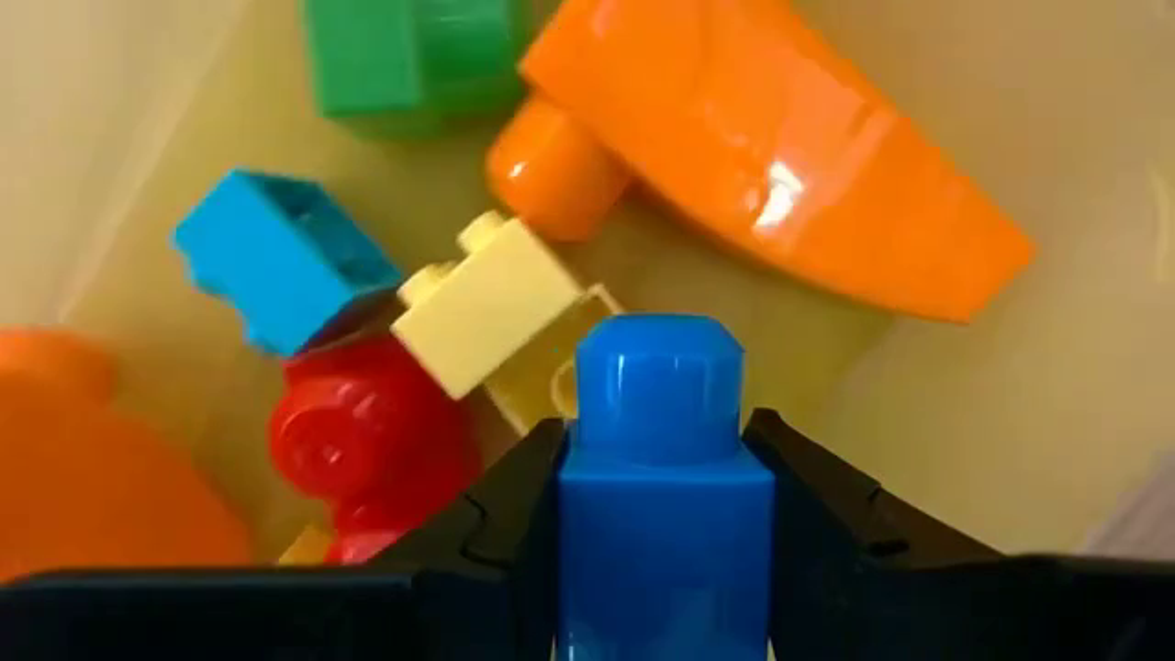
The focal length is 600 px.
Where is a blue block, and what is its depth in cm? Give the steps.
Position in the image: (667, 489)
Edge pixels: (558, 487), (771, 490)
Span in the image = sqrt((771 - 558)^2 + (490 - 487)^2) = 213 px
Actual span: about 2.9 cm
Distance from the camera = focal length * actual span / span in the image = 600 * 2.9 / 213 = 8.2 cm
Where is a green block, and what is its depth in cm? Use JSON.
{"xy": [414, 57], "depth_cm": 10.4}
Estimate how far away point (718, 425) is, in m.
0.086
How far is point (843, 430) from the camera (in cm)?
15.0
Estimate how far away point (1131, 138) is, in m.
0.137
